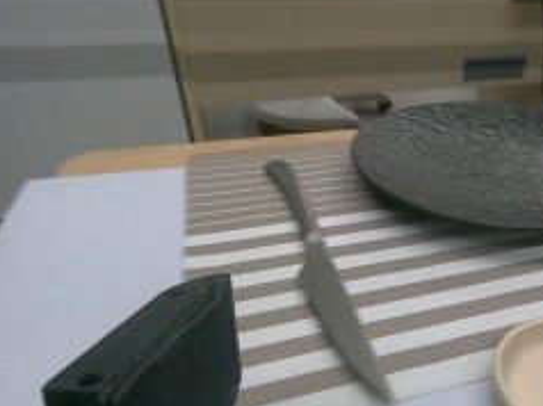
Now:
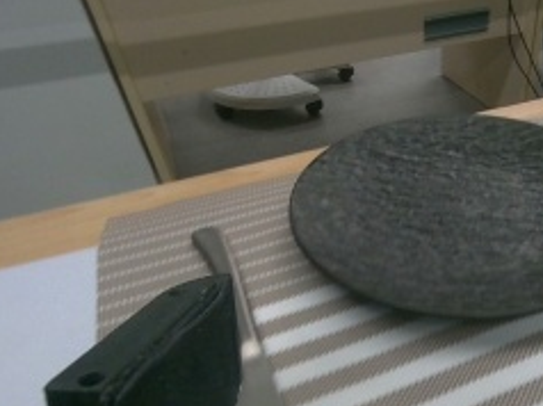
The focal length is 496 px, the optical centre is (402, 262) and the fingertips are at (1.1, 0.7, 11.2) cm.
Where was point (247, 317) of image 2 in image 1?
[310, 221]
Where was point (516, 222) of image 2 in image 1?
[540, 180]
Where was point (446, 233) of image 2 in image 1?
[480, 181]
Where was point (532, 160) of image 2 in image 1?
out of view
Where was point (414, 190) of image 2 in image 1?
[455, 152]
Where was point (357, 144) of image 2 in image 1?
[409, 116]
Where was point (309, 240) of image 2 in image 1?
[367, 170]
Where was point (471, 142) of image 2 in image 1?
[506, 125]
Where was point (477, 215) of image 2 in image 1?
[508, 173]
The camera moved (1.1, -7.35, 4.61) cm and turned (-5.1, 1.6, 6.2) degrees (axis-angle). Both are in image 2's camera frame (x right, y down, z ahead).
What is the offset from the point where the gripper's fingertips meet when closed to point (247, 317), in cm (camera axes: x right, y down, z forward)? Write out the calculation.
Match in image 1: (310, 221)
Lens distortion: small
Without the rotation = (310, 221) rotated by (5.1, -1.6, -6.2) degrees = (288, 187)
Shift in y = 187 - 317 = -130 px
Pixels from centre = 187 - 262 = -75 px
Depth = (focal length × move down - pixels from centre × move ahead) / shift = (496 × (-7.35) - (-75) × 4.61) / (-130) = (-3645.6 - (-345.75)) / (-130) = -3299.85 / (-130) = 25.4 cm
Right of the camera = (x - centre x) × depth / focal length = (247 - 402) × 25.4 / 496 = -7.9 cm
Down from the camera = (y - centre y) × depth / focal length = (317 - 262) × 25.4 / 496 = 2.8 cm
From the fingertips = (right, down, depth) - fingertips = (-7.9, 2.8, 25.4) - (1.1, 0.7, 11.2) = (-9.0, 2.1, 14.2) cm
If I closed now, would that point be between the fingertips? no
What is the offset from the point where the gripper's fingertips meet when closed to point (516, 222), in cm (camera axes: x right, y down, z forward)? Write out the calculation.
Match in image 1: (540, 180)
Lens distortion: small
Without the rotation = (540, 180) rotated by (5.1, -1.6, -6.2) degrees = (516, 121)
Shift in y = 121 - 222 = -101 px
Pixels from centre = 121 - 262 = -141 px
Depth = (focal length × move down - pixels from centre × move ahead) / shift = (496 × (-7.35) - (-141) × 4.61) / (-101) = (-3645.6 - (-650.01)) / (-101) = -2995.59 / (-101) = 29.7 cm
Right of the camera = (x - centre x) × depth / focal length = (516 - 402) × 29.7 / 496 = 6.8 cm
Down from the camera = (y - centre y) × depth / focal length = (222 - 262) × 29.7 / 496 = -2.4 cm
From the fingertips = (right, down, depth) - fingertips = (6.8, -2.4, 29.7) - (1.1, 0.7, 11.2) = (5.7, -3.1, 18.5) cm
If I closed now, would that point be between the fingertips? no
